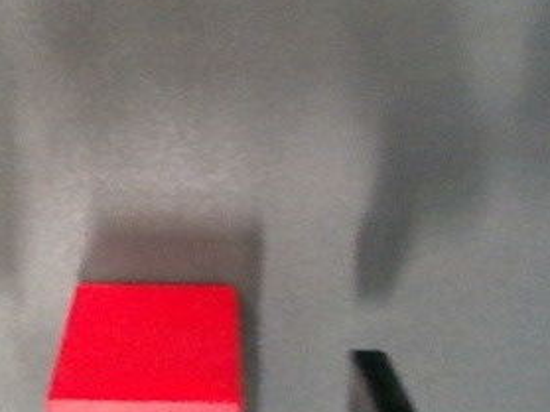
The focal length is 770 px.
Of the surface at (x=160, y=8) and the surface at (x=243, y=405), the one nearer the lens is the surface at (x=160, y=8).
The surface at (x=535, y=107) sits 153 millimeters from the camera.
The range from the camera to the surface at (x=30, y=192) is 152 millimeters.
In this image, the depth of the surface at (x=46, y=300) is roughly 166 millimeters.
In the real scene, the surface at (x=535, y=107) and the surface at (x=243, y=405) are separated by 92 millimeters, point to point.
The surface at (x=259, y=131) and the surface at (x=422, y=235) sit about 42 millimeters from each other.
In camera coordinates, the surface at (x=422, y=235) has a depth of 165 millimeters.
Looking through the camera, the surface at (x=259, y=131) is about 150 millimeters away.
